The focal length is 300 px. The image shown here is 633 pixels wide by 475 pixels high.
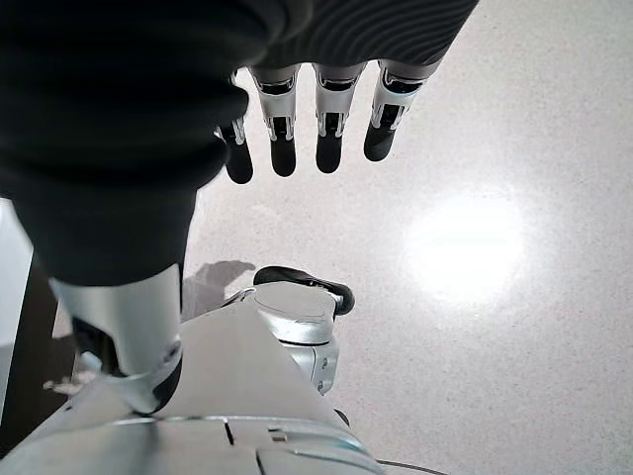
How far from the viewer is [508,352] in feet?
1.839

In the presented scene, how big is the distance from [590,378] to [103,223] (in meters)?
0.761

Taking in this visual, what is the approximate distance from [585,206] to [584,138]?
0.137m

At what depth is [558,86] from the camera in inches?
23.98

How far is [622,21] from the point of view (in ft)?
1.977

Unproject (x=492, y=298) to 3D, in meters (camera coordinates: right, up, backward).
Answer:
(0.342, -0.111, -0.578)

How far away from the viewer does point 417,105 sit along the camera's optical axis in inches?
25.49

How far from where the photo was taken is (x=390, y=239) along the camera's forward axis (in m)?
0.620

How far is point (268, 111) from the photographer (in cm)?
11.6

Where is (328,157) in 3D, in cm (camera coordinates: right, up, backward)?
(0.8, 3.9, -14.5)

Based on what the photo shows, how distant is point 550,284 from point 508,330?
0.116 meters

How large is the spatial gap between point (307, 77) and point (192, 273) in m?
0.517

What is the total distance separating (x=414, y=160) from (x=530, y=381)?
0.465 meters

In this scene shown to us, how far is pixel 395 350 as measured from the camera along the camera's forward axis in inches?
23.23

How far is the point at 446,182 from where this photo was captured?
2.029ft

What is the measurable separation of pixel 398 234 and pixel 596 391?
1.440 ft

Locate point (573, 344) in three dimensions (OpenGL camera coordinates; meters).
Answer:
(0.472, -0.189, -0.547)

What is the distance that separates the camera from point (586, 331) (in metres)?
0.547
